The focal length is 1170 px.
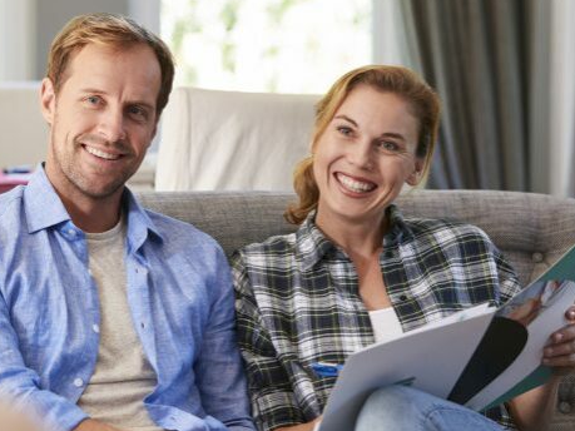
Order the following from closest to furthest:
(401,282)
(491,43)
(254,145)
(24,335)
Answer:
(24,335) < (401,282) < (254,145) < (491,43)

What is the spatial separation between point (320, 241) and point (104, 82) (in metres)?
0.47

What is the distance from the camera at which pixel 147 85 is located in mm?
1966

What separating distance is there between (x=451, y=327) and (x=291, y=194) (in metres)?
0.77

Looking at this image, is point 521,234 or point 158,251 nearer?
point 158,251

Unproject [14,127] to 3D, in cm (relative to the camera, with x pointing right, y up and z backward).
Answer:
(-87, 28, -372)

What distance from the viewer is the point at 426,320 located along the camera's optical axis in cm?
205

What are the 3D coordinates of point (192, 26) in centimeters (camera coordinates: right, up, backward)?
(-40, 79, -492)

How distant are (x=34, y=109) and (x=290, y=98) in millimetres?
1005

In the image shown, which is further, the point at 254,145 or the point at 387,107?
the point at 254,145

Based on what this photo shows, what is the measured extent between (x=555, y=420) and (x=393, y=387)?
0.60 m

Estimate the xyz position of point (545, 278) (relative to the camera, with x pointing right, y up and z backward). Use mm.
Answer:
(376, -92, -1706)

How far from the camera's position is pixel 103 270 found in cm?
189

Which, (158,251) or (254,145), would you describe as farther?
(254,145)

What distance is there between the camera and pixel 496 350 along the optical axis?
1.71 meters

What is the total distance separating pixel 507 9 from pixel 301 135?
202 centimetres

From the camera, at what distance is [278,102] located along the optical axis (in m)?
3.13

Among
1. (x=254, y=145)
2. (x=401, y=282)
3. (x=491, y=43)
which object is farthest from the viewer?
(x=491, y=43)

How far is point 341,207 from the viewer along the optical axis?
210 centimetres

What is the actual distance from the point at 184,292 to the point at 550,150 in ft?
10.9

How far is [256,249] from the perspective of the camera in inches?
80.9

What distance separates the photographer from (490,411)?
197 centimetres

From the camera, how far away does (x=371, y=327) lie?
2019mm
